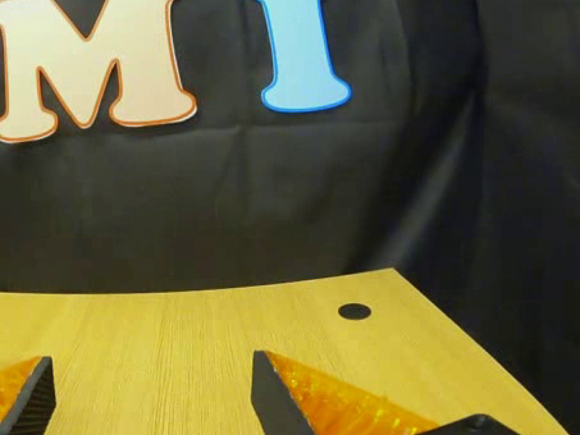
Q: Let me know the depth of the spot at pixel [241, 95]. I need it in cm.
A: 65.7 centimetres
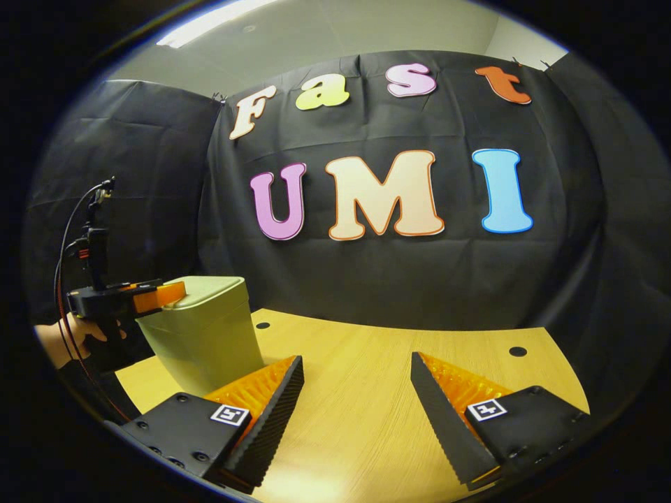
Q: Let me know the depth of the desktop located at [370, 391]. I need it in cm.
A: 38.0 centimetres
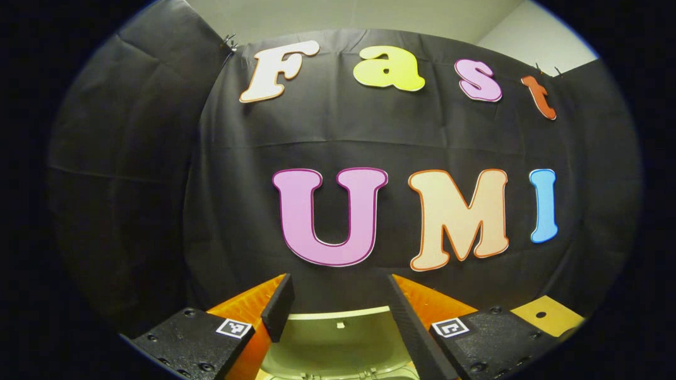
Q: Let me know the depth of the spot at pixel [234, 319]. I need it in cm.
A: 7.2 centimetres
